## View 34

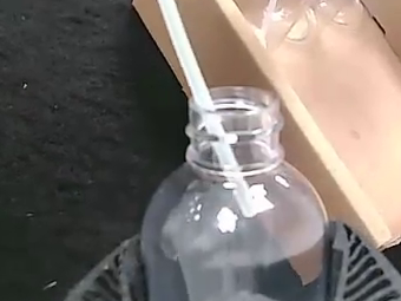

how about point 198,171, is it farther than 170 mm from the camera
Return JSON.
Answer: {"value": false}
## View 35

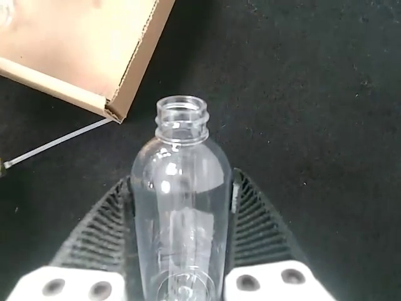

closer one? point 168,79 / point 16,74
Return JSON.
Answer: {"value": "point 16,74"}
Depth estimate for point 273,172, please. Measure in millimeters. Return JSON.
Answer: {"value_mm": 203}
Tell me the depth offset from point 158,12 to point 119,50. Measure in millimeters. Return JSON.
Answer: {"value_mm": 42}
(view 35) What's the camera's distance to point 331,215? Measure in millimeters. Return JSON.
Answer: {"value_mm": 202}
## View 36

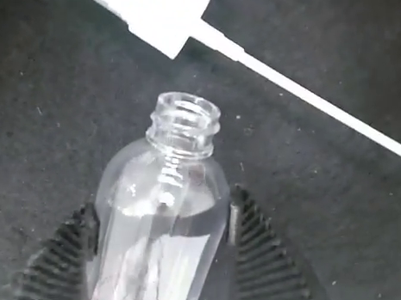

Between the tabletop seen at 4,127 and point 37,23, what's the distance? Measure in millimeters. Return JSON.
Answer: {"value_mm": 40}
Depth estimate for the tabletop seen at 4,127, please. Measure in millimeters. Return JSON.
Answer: {"value_mm": 139}
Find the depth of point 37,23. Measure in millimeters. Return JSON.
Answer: {"value_mm": 126}
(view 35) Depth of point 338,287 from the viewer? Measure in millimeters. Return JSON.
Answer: {"value_mm": 199}
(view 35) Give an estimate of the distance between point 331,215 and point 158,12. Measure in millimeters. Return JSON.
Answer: {"value_mm": 176}
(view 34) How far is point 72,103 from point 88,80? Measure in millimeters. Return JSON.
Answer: {"value_mm": 13}
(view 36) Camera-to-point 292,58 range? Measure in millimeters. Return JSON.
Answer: {"value_mm": 136}
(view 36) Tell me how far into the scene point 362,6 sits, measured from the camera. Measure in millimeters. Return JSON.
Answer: {"value_mm": 132}
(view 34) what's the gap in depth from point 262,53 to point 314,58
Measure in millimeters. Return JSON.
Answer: {"value_mm": 85}
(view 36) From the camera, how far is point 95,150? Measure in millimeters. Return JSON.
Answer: {"value_mm": 144}
